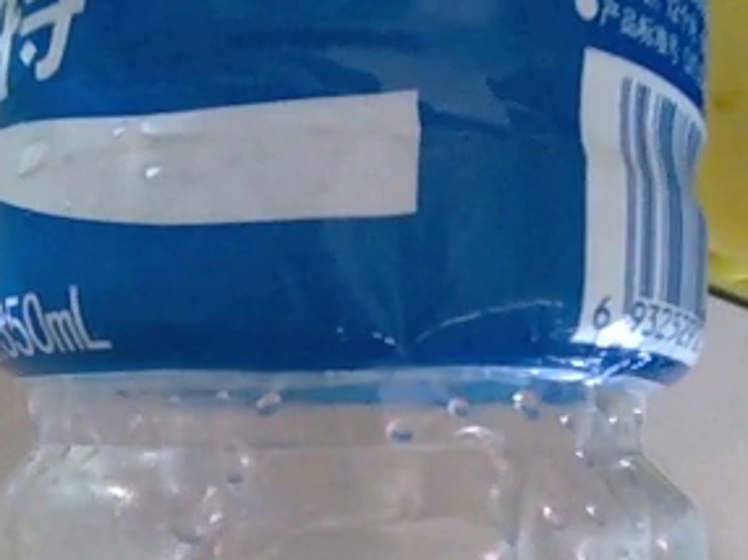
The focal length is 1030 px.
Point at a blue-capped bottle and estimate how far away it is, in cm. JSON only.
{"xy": [343, 35], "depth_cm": 5.9}
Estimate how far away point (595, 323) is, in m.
0.064
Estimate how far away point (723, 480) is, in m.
0.355
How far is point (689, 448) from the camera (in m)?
0.351
